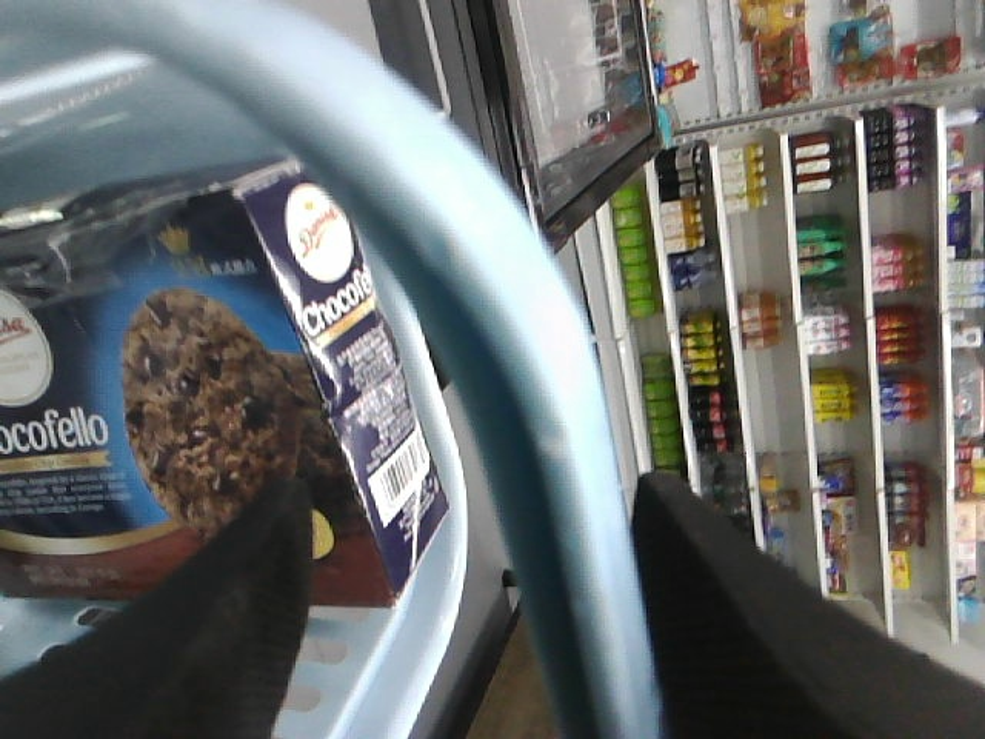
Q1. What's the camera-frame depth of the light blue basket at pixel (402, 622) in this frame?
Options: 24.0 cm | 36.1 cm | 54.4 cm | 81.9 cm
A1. 24.0 cm

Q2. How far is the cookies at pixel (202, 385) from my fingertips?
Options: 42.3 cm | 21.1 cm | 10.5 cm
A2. 10.5 cm

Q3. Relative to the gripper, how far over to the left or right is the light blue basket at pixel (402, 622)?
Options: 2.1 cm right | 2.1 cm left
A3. 2.1 cm left

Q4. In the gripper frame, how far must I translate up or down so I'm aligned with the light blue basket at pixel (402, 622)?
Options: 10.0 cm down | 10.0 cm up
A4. 10.0 cm down

